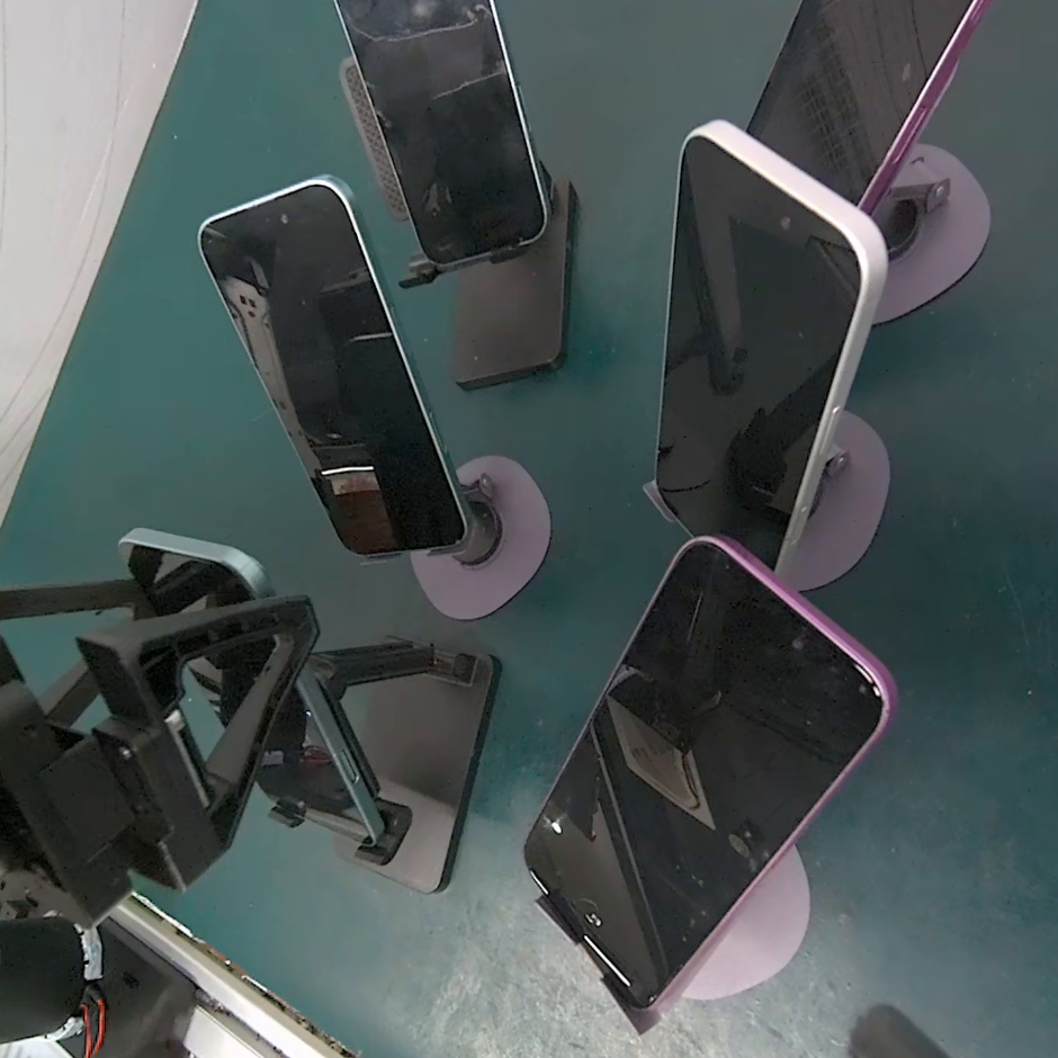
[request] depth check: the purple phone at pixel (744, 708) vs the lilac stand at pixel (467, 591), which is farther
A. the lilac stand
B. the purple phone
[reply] A
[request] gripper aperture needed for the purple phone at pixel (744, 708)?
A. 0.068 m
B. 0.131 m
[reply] A
